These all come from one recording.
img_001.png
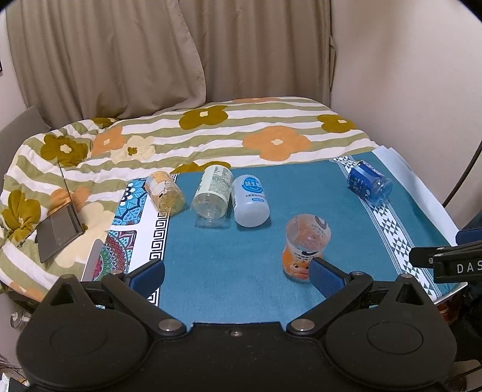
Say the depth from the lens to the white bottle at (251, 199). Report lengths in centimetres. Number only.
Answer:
35.7
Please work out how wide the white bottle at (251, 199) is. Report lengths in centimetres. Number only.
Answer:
5.6
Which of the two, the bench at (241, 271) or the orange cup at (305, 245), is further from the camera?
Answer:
bench
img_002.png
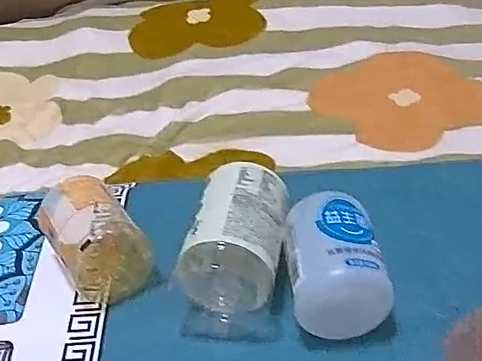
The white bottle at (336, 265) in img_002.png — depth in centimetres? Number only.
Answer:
35.2
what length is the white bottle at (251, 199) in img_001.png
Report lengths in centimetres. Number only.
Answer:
9.3
